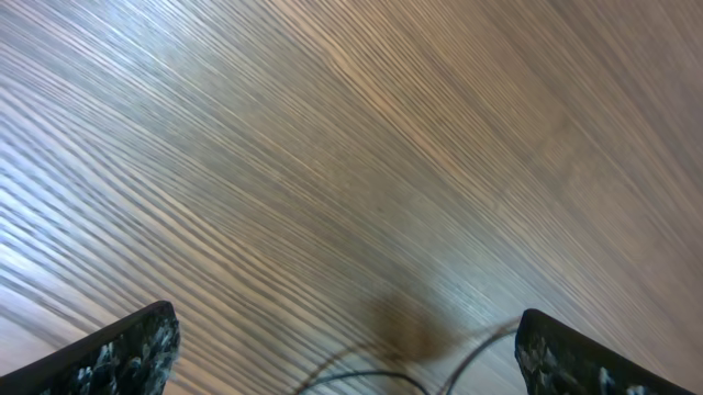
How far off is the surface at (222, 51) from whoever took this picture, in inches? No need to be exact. 8
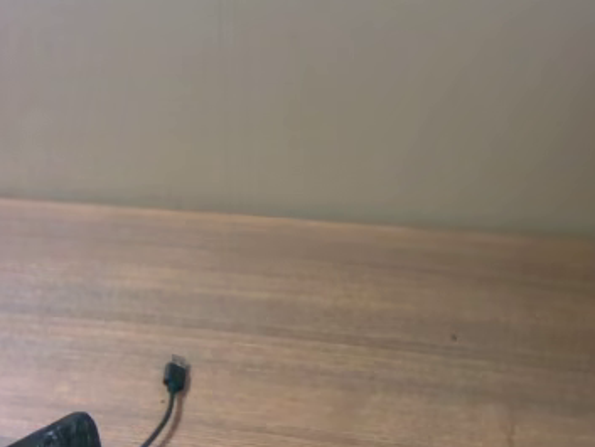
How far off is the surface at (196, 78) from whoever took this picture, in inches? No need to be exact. 24
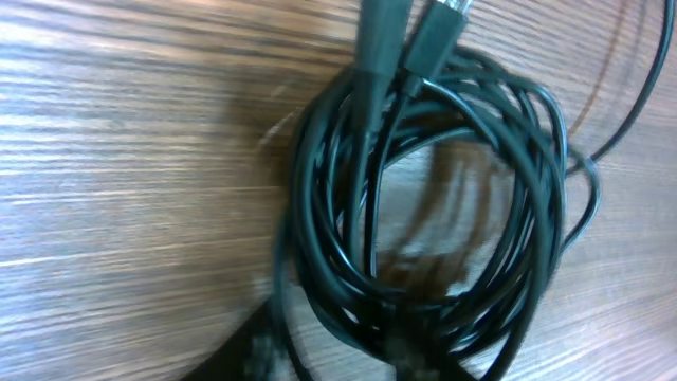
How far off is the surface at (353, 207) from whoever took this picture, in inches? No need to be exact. 4
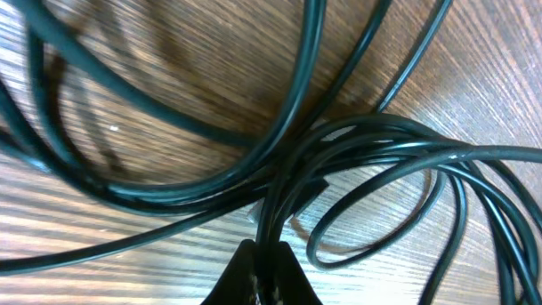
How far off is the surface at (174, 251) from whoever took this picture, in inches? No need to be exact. 4
